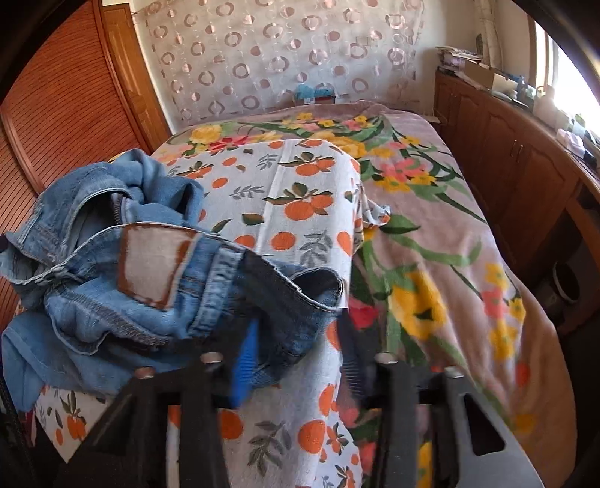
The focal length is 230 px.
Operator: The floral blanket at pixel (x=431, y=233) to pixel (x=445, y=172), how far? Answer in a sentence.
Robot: The distance is about 330 millimetres.
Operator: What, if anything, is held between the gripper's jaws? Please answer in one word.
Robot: Nothing
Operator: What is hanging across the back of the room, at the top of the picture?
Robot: It's a pale, sheer curtain patterned with circles.
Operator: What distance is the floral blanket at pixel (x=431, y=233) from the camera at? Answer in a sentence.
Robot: I'd say 469 millimetres.
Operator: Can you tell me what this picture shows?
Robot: A robot gripper's view of a bedroom, with crumpled denim on an ironing-board-like surface covered in orange-print fabric, beside a bed with a floral cover.
